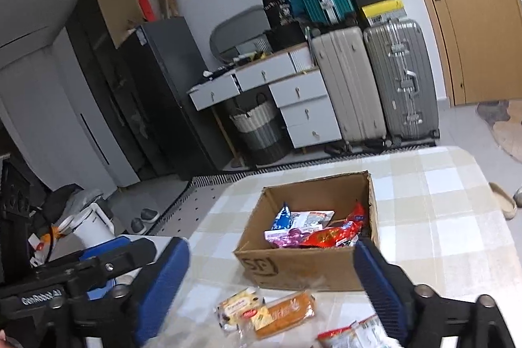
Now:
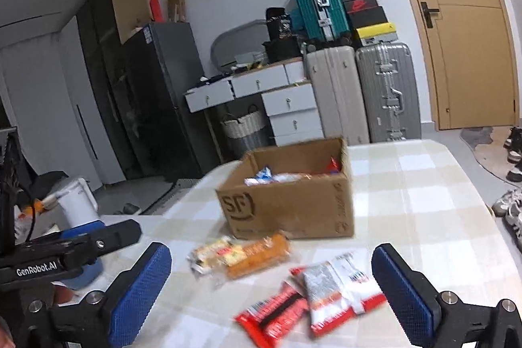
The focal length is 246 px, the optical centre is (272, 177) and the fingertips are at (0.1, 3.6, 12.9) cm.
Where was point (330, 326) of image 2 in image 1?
out of view
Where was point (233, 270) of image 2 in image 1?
[261, 333]
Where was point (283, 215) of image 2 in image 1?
[308, 275]
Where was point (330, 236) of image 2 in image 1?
[356, 290]
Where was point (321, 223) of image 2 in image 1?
[347, 281]
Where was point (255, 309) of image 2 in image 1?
out of view
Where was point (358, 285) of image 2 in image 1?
out of view
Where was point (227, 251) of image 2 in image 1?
[253, 313]
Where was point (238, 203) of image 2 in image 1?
[259, 264]
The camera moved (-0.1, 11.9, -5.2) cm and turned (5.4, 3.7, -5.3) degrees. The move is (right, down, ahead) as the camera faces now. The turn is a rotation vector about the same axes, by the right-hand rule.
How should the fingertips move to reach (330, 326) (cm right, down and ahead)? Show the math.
Same point in image 1: out of view, so can't triangulate
Depth by eye: about 22.2 cm
Right of the camera: about 6.2 cm
Down from the camera: about 15.8 cm
From the fingertips = (right, down, depth) - fingertips = (6.2, 15.8, 22.2) - (0.1, 3.6, 12.9) = (6.1, 12.2, 9.3) cm
Would the fingertips close on that exact spot? no
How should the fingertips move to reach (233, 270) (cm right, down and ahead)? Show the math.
Same point in image 1: (261, 333)
Lens distortion: too large to triangulate
Depth by eye: about 33.5 cm
Right of the camera: about -5.6 cm
Down from the camera: about 13.5 cm
From the fingertips = (right, down, depth) - fingertips = (-5.6, 13.5, 33.5) - (0.1, 3.6, 12.9) = (-5.7, 9.9, 20.6) cm
Would the fingertips close on that exact spot? no
